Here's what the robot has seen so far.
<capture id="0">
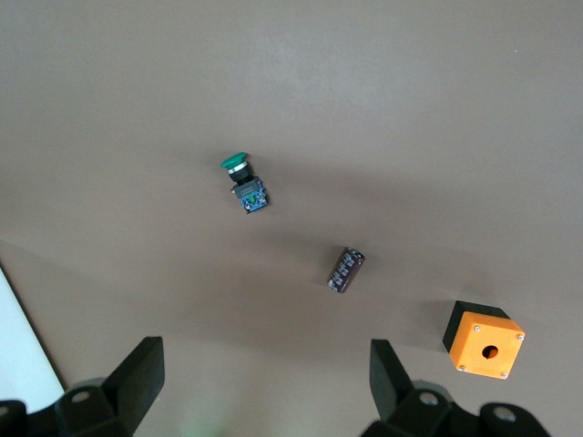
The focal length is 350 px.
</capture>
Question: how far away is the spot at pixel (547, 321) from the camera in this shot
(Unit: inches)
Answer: 20.7 inches

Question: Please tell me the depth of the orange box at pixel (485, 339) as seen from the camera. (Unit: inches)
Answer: 18.6 inches

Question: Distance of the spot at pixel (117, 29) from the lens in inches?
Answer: 18.0 inches

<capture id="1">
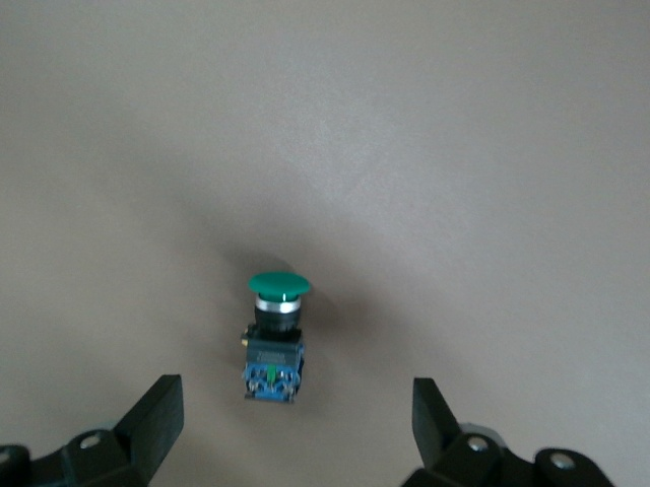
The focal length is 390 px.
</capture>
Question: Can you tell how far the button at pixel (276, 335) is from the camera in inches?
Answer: 9.7 inches

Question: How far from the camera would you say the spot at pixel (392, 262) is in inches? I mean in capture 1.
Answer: 10.4 inches

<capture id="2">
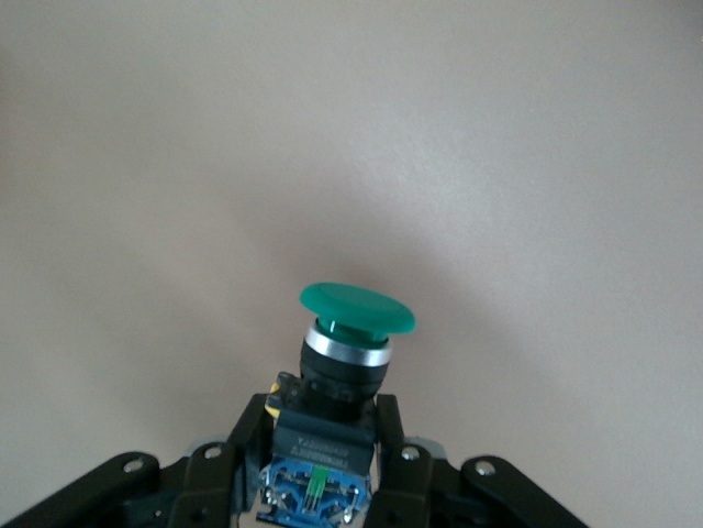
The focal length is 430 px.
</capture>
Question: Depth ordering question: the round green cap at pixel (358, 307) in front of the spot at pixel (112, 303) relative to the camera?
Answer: Yes

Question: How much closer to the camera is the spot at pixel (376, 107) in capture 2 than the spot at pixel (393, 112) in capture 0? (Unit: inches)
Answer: 5.1 inches

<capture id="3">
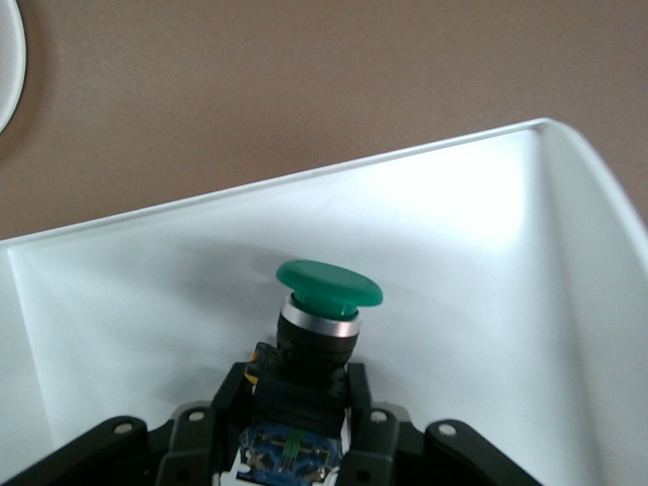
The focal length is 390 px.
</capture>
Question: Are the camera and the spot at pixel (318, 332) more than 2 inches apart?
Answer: Yes

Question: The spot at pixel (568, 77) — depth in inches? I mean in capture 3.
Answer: 8.5 inches

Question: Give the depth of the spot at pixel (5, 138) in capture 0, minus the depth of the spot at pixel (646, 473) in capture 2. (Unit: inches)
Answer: 6.9 inches

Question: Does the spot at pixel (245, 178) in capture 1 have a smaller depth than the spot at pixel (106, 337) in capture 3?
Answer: No

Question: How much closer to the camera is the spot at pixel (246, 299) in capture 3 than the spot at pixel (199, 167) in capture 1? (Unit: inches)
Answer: 2.2 inches

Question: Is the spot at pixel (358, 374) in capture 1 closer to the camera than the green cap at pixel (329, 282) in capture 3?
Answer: No

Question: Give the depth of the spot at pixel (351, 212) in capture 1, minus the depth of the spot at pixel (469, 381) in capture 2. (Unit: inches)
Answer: -3.3 inches

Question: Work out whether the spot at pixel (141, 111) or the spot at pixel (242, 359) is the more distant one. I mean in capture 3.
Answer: The spot at pixel (141, 111)

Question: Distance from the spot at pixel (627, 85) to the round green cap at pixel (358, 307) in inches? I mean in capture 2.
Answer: 11.6 inches

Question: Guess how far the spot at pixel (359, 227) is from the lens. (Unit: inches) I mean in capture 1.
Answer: 10.3 inches

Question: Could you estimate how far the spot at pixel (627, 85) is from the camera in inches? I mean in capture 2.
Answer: 12.0 inches

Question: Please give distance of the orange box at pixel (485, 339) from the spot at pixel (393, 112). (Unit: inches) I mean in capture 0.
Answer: 12.9 inches

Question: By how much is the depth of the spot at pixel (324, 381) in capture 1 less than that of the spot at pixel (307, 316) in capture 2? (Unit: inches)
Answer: 3.3 inches

